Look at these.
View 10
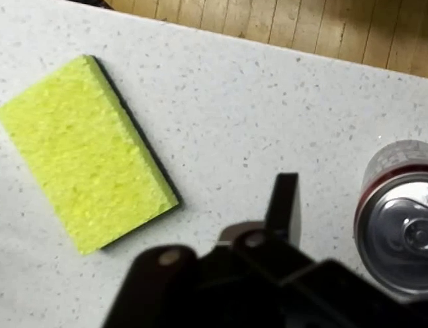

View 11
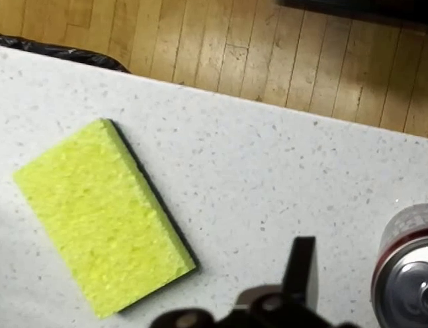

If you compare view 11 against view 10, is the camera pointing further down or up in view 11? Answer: up
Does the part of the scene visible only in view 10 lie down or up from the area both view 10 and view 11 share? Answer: down
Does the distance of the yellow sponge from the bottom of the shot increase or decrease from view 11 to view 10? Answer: increase
